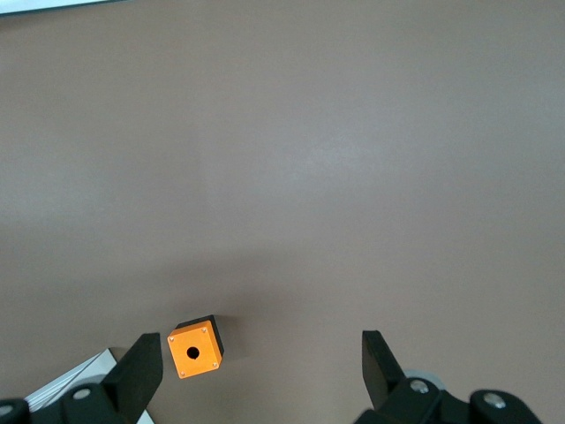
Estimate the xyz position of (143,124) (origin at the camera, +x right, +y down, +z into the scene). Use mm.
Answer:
(-260, -165, 627)

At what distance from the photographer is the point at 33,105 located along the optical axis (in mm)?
623

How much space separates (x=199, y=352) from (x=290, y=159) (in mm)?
376

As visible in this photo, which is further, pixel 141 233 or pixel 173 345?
pixel 141 233

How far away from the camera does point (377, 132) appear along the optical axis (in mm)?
631

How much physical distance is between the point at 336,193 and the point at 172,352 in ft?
1.330

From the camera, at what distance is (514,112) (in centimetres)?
63.1

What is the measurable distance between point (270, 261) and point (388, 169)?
280 millimetres

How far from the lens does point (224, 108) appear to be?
0.626 metres

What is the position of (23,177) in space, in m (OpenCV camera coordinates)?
(-0.486, -0.066, 0.629)

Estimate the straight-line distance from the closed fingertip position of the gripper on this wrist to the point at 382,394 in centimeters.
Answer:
6.4

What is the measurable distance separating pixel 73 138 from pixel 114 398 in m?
0.644

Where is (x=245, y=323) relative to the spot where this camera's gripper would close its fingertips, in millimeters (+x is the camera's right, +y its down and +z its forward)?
(-63, 150, 484)

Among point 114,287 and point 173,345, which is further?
point 114,287

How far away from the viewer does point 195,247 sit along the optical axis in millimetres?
640

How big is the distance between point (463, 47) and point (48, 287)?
2.944 ft

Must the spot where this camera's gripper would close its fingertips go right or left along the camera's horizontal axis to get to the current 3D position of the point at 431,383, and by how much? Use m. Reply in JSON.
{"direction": "right", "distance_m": 0.056}

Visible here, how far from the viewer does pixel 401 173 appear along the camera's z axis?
25.03 inches

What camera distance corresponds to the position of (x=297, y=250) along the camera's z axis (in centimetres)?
64.1

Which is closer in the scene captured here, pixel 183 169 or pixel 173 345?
pixel 173 345

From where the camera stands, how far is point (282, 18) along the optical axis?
0.618m

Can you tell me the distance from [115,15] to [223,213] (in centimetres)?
41.0

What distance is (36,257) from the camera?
2.089ft

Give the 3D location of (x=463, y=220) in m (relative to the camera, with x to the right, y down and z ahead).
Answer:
(0.337, 0.013, 0.641)

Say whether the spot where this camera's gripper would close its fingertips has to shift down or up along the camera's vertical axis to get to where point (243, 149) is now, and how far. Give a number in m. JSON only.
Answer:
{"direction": "up", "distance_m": 0.177}
